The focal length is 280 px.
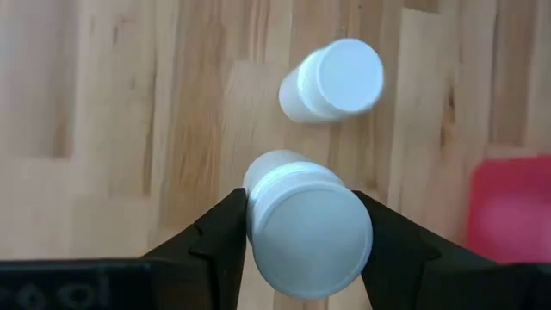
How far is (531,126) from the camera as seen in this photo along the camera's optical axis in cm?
24.8

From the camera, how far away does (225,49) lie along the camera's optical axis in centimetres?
19.1

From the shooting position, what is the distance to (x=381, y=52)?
21.5cm

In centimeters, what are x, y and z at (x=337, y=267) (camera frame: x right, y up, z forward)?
(1.8, -3.3, 8.3)

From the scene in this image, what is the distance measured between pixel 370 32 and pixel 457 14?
8.2 centimetres

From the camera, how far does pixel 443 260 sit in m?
0.059

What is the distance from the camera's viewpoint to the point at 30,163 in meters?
0.169

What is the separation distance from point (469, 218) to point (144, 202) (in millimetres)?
260

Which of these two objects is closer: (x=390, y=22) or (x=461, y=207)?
(x=390, y=22)

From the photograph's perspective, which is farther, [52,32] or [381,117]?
[381,117]

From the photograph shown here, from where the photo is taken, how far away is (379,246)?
0.259 feet

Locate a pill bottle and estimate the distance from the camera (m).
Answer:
[307,226], 0.081 m

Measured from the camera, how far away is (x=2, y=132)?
166mm

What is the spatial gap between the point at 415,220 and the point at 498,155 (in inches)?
3.85

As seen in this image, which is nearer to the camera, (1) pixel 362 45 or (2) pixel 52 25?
(1) pixel 362 45

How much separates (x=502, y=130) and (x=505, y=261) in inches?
4.38

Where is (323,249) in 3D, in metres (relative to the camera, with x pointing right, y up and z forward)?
(0.013, -0.027, 0.082)

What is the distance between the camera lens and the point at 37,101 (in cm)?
16.9
